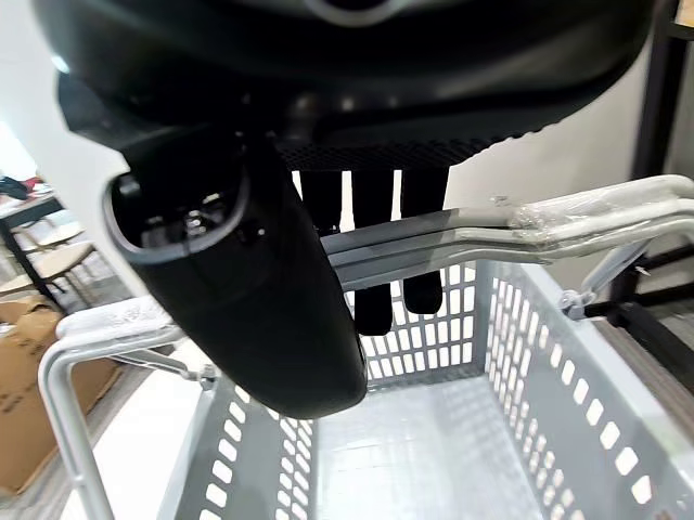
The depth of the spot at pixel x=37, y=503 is 946 millimetres.
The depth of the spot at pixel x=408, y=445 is 357 millimetres.
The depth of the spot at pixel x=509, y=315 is 285 millimetres.
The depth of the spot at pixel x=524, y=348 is 261 millimetres.
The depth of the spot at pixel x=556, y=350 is 219 millimetres.
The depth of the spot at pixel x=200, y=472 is 209 millimetres.
